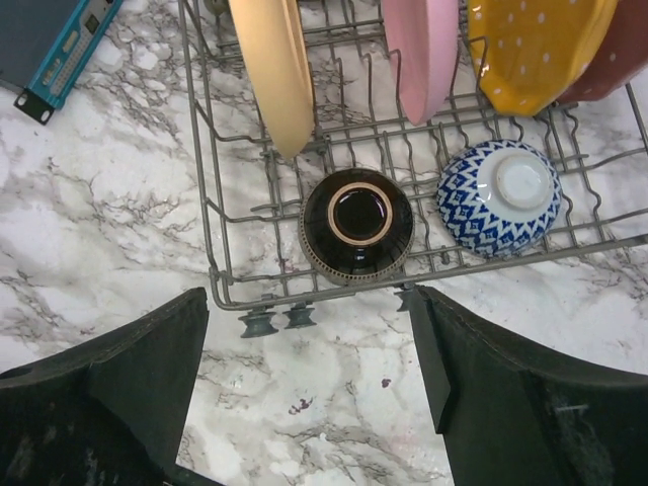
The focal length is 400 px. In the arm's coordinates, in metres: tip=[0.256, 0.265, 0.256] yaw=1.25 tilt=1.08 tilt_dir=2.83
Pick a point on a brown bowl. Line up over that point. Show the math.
Brown bowl: at (622, 56)
Where the gripper would land: (328, 318)
Gap right in the picture ≈ 0.237 m
Gap up in the picture ≈ 0.195 m
Picture right, in the arm's axes = (cos(yaw), sin(yaw)) = (cos(1.25), sin(1.25)) = (0.315, 0.949)
Picture up, in the arm's axes = (-sin(yaw), cos(yaw)) = (-0.949, 0.315)
Move = gap right * picture right + gap up * picture up = 0.237 * (0.315, 0.949) + 0.195 * (-0.949, 0.315) = (-0.110, 0.286) m
Target = tip + move = (0.256, 0.265) + (-0.110, 0.286) = (0.146, 0.551) m
Distance to move = sqrt((-0.110)^2 + 0.286^2) = 0.306 m
Lined up before moving (within 0.02 m)? 0.306 >= 0.02, so no
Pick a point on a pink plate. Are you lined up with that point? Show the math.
Pink plate: at (410, 22)
Where the gripper would land: (328, 318)
Gap right in the picture ≈ 0.085 m
Gap up in the picture ≈ 0.274 m
Picture right, in the arm's axes = (cos(yaw), sin(yaw)) = (cos(1.25), sin(1.25)) = (0.315, 0.949)
Picture up, in the arm's axes = (-sin(yaw), cos(yaw)) = (-0.949, 0.315)
Move = gap right * picture right + gap up * picture up = 0.085 * (0.315, 0.949) + 0.274 * (-0.949, 0.315) = (-0.233, 0.167) m
Target = tip + move = (0.256, 0.265) + (-0.233, 0.167) = (0.023, 0.432) m
Distance to move = sqrt((-0.233)^2 + 0.167^2) = 0.287 m
Lined up (within 0.02 m)? 0.287 >= 0.02, so no
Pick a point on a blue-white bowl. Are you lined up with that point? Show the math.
Blue-white bowl: at (500, 191)
Where the gripper would land: (328, 318)
Gap right in the picture ≈ 0.150 m
Gap up in the picture ≈ 0.101 m
Picture right, in the arm's axes = (cos(yaw), sin(yaw)) = (cos(1.25), sin(1.25)) = (0.315, 0.949)
Picture up, in the arm's axes = (-sin(yaw), cos(yaw)) = (-0.949, 0.315)
Move = gap right * picture right + gap up * picture up = 0.150 * (0.315, 0.949) + 0.101 * (-0.949, 0.315) = (-0.049, 0.174) m
Target = tip + move = (0.256, 0.265) + (-0.049, 0.174) = (0.207, 0.439) m
Distance to move = sqrt((-0.049)^2 + 0.174^2) = 0.181 m
Lined up (within 0.02 m)? 0.181 >= 0.02, so no
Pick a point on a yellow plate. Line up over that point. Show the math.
Yellow plate: at (543, 43)
Where the gripper would land: (328, 318)
Gap right in the picture ≈ 0.186 m
Gap up in the picture ≈ 0.219 m
Picture right, in the arm's axes = (cos(yaw), sin(yaw)) = (cos(1.25), sin(1.25)) = (0.315, 0.949)
Picture up, in the arm's axes = (-sin(yaw), cos(yaw)) = (-0.949, 0.315)
Move = gap right * picture right + gap up * picture up = 0.186 * (0.315, 0.949) + 0.219 * (-0.949, 0.315) = (-0.149, 0.245) m
Target = tip + move = (0.256, 0.265) + (-0.149, 0.245) = (0.107, 0.510) m
Distance to move = sqrt((-0.149)^2 + 0.245^2) = 0.287 m
Lined up before moving (within 0.02 m)? 0.287 >= 0.02, so no
